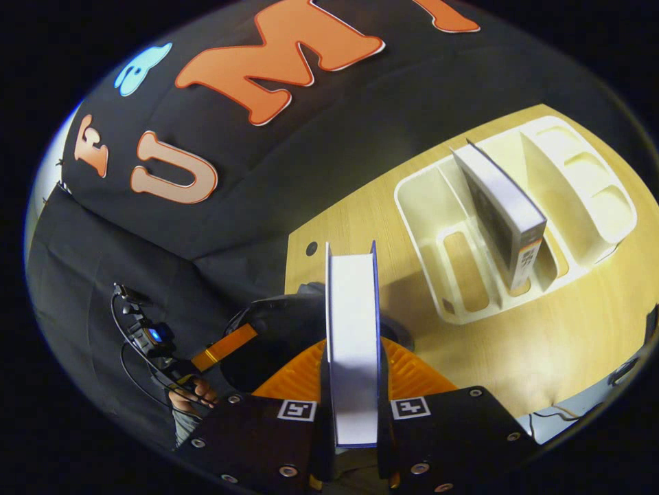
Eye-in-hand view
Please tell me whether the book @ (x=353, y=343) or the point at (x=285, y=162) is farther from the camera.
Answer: The point at (x=285, y=162)
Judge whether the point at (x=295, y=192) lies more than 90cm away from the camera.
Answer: No
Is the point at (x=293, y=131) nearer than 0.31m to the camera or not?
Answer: No
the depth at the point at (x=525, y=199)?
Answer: Approx. 13.8cm
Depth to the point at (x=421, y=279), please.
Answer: Approx. 43.5cm
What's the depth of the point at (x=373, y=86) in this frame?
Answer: Approx. 35.0cm
